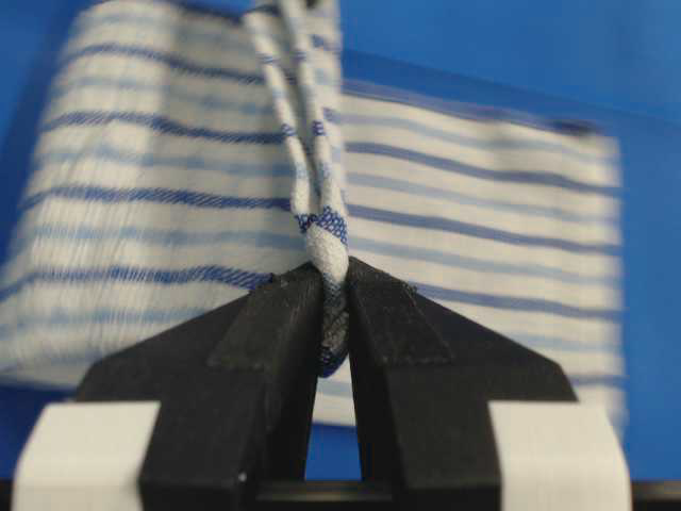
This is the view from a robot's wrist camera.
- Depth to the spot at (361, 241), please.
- The camera is 248 mm from the spot at (361, 241).
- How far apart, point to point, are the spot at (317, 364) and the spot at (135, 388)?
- It's about 65 mm.
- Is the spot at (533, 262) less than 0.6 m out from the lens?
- yes
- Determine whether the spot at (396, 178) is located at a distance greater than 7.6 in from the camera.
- yes
